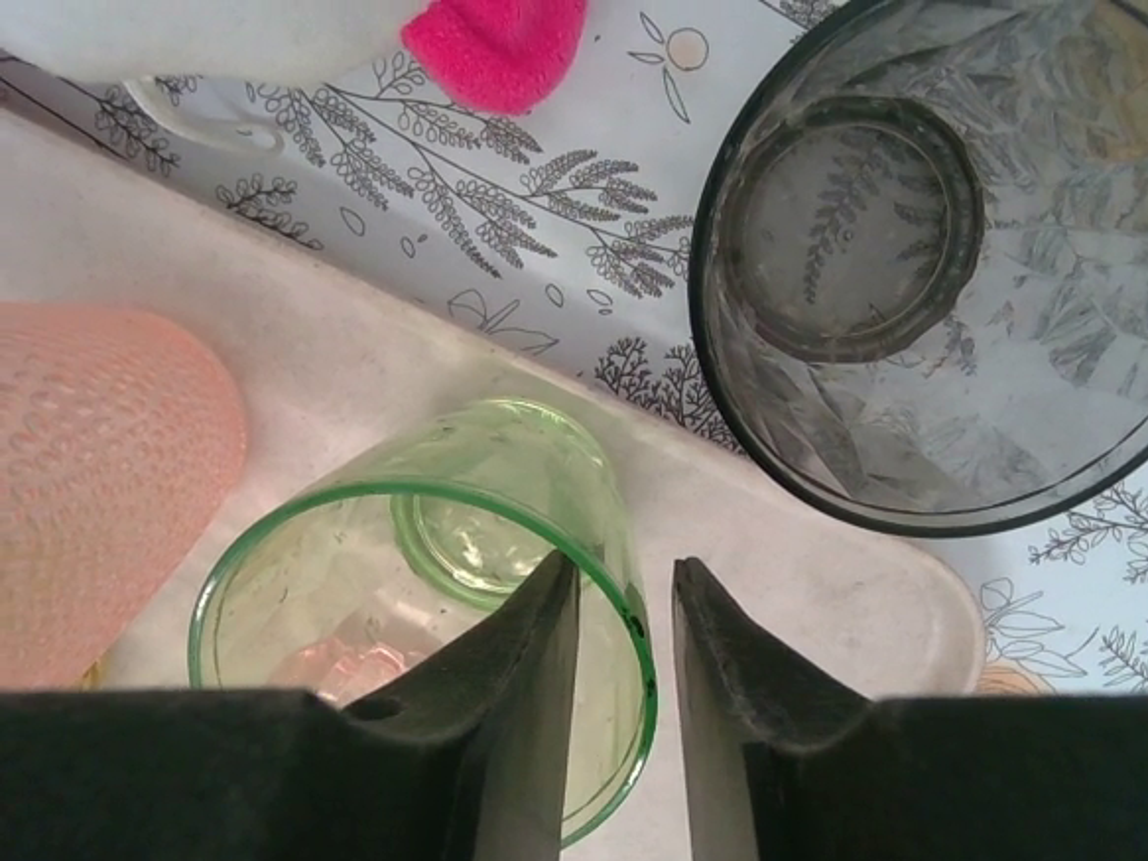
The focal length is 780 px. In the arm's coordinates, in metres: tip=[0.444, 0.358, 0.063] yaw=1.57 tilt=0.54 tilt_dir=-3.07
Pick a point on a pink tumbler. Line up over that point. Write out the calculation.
Pink tumbler: pixel (121, 412)
Where the gripper would land: (635, 489)
Error right in the image ≈ -0.090 m
Error up in the image ≈ 0.032 m
Image right, in the arm's axes = (cos(yaw), sin(yaw)) = (cos(1.57), sin(1.57)) = (0.001, 1.000)
Image up, in the arm's axes = (-sin(yaw), cos(yaw)) = (-1.000, 0.001)
Move = error right × image right + error up × image up = -0.090 × (0.001, 1.000) + 0.032 × (-1.000, 0.001) = (-0.032, -0.090) m
Target = tip + move = (0.444, 0.358) + (-0.032, -0.090) = (0.412, 0.268) m
Distance to move = √((-0.032)² + (-0.090)²) = 0.096 m
Lined up already (within 0.02 m)? 0.096 ≥ 0.02, so no
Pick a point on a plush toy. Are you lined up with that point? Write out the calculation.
Plush toy: pixel (497, 54)
Where the gripper would land: (635, 489)
Error right in the image ≈ -0.023 m
Error up in the image ≈ 0.091 m
Image right, in the arm's axes = (cos(yaw), sin(yaw)) = (cos(1.57), sin(1.57)) = (0.001, 1.000)
Image up, in the arm's axes = (-sin(yaw), cos(yaw)) = (-1.000, 0.001)
Move = error right × image right + error up × image up = -0.023 × (0.001, 1.000) + 0.091 × (-1.000, 0.001) = (-0.091, -0.023) m
Target = tip + move = (0.444, 0.358) + (-0.091, -0.023) = (0.353, 0.335) m
Distance to move = √((-0.091)² + (-0.023)²) = 0.094 m
Lined up (within 0.02 m)? 0.094 ≥ 0.02, so no
